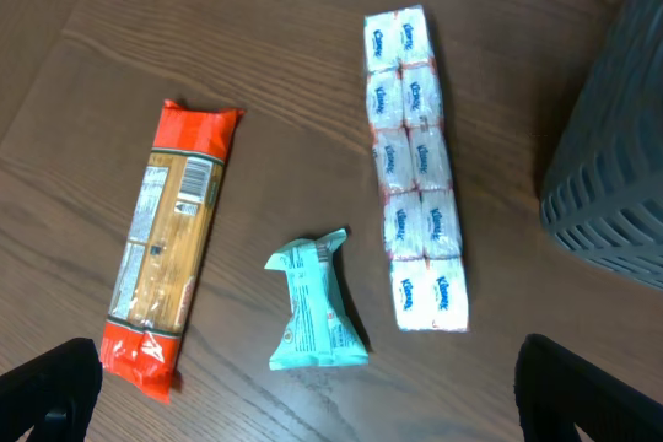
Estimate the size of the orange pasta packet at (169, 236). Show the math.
Physical size ≈ 27.7 cm
Endpoints: (132, 382), (201, 112)
Size in the image = √((201 - 132)² + (382 - 112)²) = 279 px
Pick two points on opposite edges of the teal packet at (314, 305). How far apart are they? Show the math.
Physical size ≈ 10.9 cm
Endpoints: (311, 241), (318, 365)
Size in the image = √((318 - 311)² + (365 - 241)²) = 124 px
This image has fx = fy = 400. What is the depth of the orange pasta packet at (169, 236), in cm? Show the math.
Distance from the camera = focal length × physical size / size in the image = 400 × 27.7 / 279 = 39.7 cm
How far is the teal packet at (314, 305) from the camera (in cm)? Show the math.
Distance from the camera = focal length × physical size / size in the image = 400 × 10.9 / 124 = 35.2 cm
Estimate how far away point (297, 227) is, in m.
0.402
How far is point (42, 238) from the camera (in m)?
0.479
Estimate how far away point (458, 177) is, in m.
0.373
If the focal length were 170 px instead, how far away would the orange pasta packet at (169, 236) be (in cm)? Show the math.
Distance from the camera = focal length × physical size / size in the image = 170 × 27.7 / 279 = 16.9 cm
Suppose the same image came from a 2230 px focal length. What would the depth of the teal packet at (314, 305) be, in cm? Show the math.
Distance from the camera = focal length × physical size / size in the image = 2230 × 10.9 / 124 = 196.0 cm
